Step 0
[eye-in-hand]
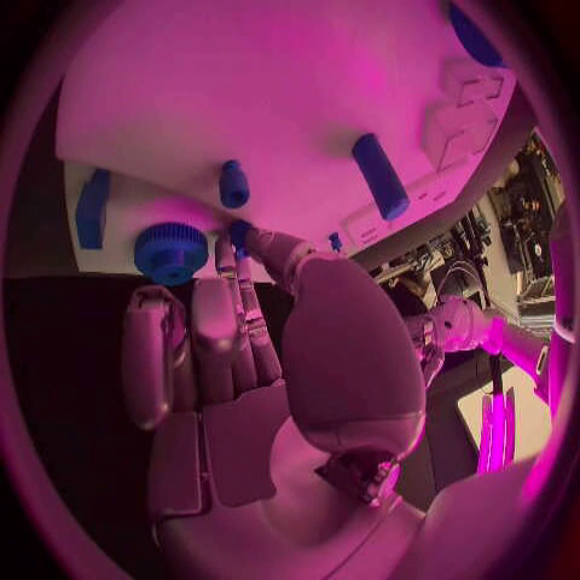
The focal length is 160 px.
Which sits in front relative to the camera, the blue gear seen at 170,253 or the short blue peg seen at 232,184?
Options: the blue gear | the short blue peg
the short blue peg
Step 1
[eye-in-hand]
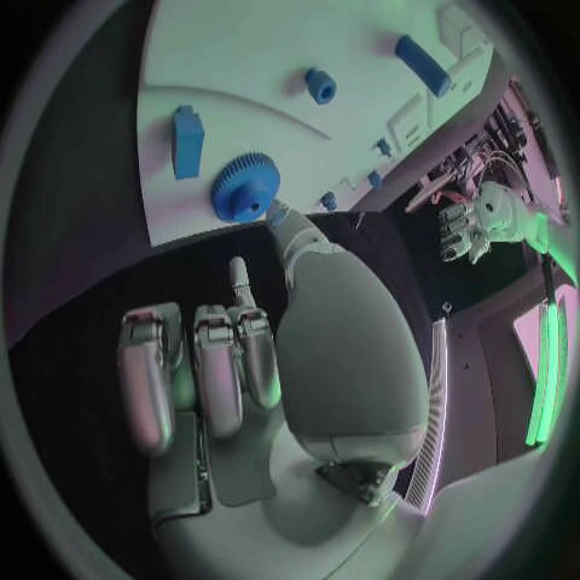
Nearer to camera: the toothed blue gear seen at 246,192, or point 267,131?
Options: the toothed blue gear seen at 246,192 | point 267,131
point 267,131
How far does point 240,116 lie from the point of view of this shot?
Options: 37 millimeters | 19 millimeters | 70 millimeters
70 millimeters
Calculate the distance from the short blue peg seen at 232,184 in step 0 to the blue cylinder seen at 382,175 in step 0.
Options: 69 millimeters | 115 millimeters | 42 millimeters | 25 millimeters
69 millimeters
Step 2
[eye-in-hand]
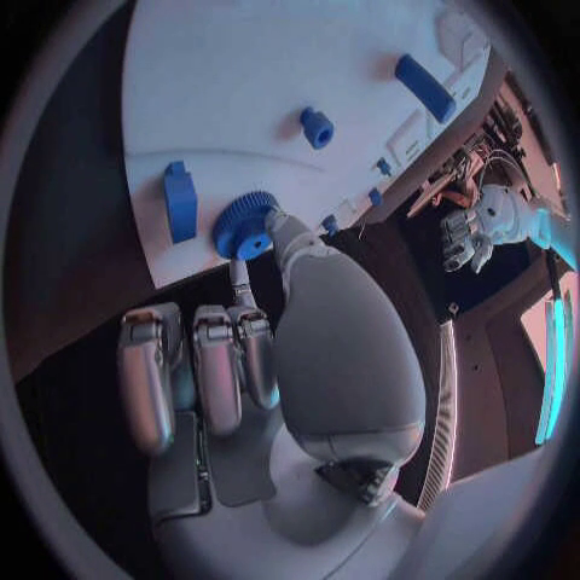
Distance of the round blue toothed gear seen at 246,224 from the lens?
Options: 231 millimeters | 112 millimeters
112 millimeters
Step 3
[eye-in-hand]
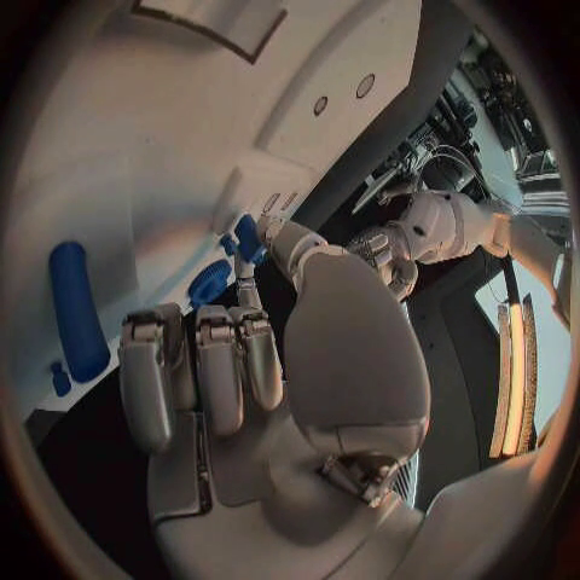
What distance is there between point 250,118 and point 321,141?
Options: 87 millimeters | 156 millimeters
87 millimeters
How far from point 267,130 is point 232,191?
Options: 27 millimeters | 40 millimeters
40 millimeters
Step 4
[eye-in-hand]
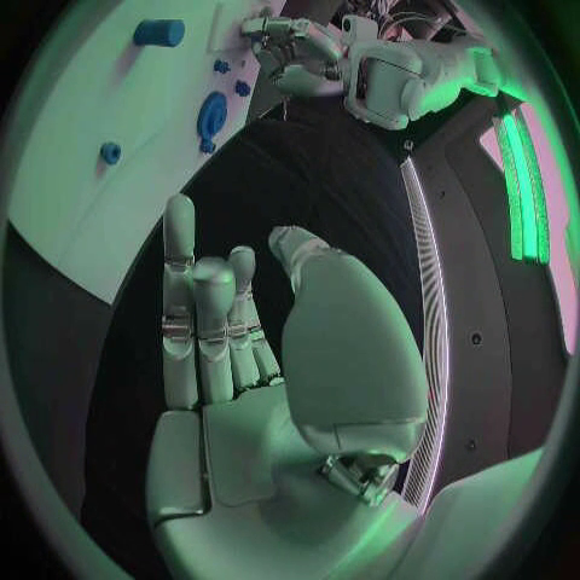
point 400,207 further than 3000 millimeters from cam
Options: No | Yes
No
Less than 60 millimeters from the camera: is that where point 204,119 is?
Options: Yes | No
No
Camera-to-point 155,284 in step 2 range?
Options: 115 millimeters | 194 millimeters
115 millimeters
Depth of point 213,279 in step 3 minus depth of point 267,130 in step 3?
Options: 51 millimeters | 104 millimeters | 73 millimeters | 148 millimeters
104 millimeters
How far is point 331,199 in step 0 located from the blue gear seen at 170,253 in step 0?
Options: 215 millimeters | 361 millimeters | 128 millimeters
128 millimeters
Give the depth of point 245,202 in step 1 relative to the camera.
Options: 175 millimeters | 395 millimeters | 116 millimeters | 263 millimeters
116 millimeters
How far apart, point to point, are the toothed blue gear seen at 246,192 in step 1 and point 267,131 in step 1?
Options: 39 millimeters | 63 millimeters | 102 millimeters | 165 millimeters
39 millimeters
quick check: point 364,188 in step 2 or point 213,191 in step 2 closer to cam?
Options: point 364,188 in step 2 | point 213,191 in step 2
point 213,191 in step 2
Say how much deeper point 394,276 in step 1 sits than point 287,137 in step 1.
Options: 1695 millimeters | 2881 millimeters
1695 millimeters
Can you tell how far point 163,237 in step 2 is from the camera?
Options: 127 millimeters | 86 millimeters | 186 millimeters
86 millimeters
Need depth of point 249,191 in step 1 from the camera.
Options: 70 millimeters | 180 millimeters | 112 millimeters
112 millimeters
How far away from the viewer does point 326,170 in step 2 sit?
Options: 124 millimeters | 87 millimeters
124 millimeters
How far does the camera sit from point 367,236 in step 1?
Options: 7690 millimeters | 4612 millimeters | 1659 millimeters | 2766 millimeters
1659 millimeters
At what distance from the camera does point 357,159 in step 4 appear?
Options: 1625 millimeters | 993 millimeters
1625 millimeters
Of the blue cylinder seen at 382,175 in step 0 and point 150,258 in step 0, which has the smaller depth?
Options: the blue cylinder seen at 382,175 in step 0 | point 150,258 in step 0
the blue cylinder seen at 382,175 in step 0
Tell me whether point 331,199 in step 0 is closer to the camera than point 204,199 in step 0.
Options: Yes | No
No
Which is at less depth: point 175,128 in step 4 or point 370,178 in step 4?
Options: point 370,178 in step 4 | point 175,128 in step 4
point 175,128 in step 4
